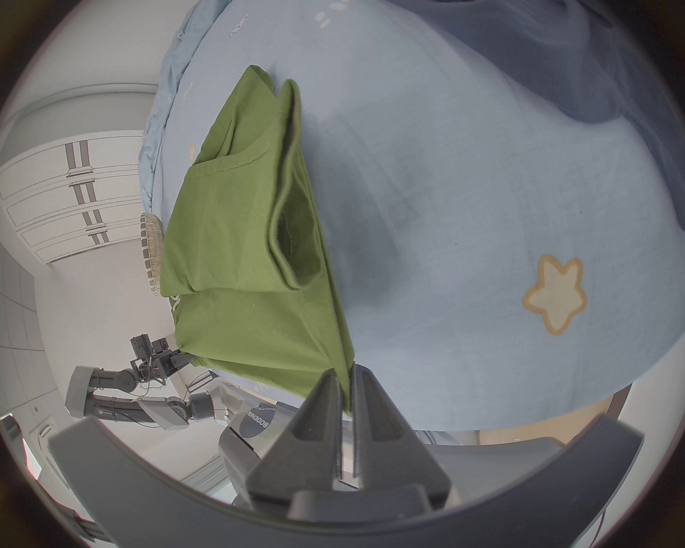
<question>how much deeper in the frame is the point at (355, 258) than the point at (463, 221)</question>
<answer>0.035 metres</answer>
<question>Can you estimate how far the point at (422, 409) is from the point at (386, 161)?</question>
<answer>0.154 metres</answer>
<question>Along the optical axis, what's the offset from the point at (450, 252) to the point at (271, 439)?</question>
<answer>0.118 metres</answer>
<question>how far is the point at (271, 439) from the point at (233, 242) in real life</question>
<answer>0.264 metres</answer>
